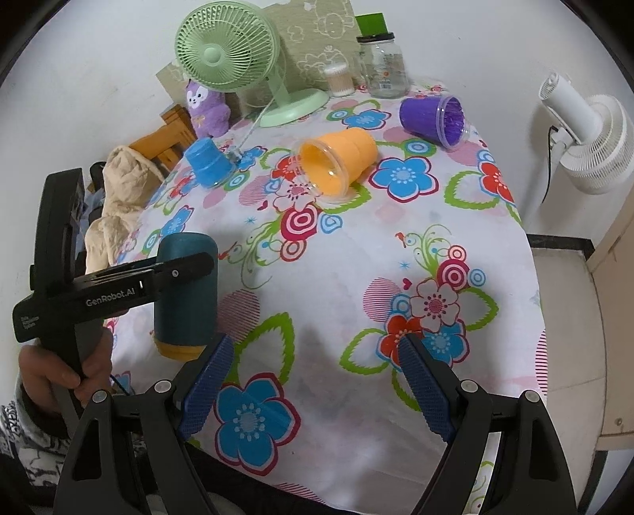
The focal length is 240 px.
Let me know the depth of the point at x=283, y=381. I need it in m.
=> Approximately 0.183 m
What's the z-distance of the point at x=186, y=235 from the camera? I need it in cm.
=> Approximately 18.5 cm
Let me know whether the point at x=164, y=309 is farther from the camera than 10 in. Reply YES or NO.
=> NO
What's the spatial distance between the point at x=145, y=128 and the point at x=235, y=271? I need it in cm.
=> Approximately 85.3 cm
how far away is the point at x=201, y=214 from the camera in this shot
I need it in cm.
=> Approximately 35.9 cm
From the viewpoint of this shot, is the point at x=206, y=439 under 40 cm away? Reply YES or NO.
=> YES
